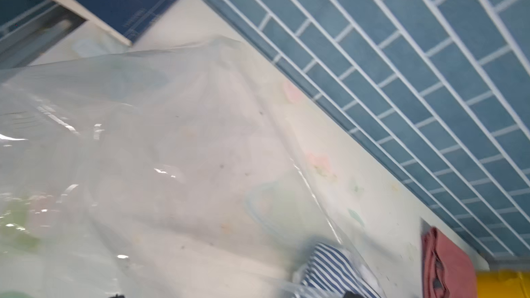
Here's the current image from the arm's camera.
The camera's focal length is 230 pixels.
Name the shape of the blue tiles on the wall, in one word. Rectangular
The bag seen at <126, 145>: nearer than 10 centimetres to the end effector's fingertips? No
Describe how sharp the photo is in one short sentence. The photo is somewhat blurry, with soft edges on many of the objects.
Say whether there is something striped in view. Yes, there is a dark and white striped item near the bottom edge.
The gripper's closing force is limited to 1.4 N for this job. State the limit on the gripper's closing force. The closing force is limited to 1.4 N.
